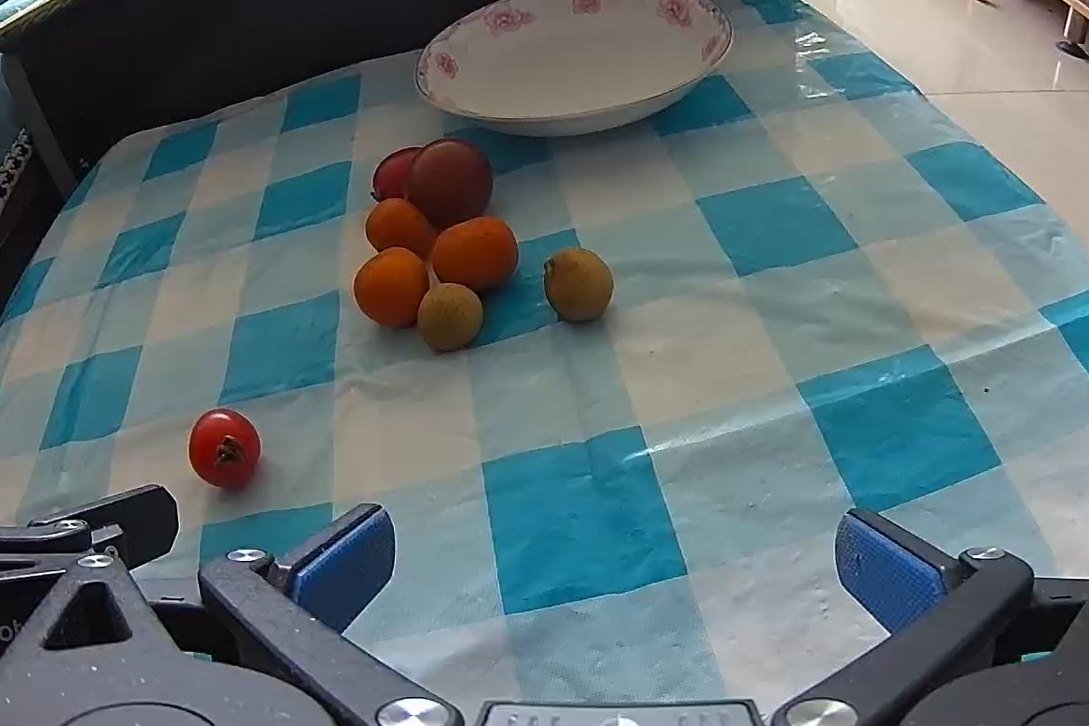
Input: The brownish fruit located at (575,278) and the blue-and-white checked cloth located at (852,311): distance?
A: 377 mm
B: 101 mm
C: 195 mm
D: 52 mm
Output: B
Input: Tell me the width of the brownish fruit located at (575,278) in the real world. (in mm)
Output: 25 mm
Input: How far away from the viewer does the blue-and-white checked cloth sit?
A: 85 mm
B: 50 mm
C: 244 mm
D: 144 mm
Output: C
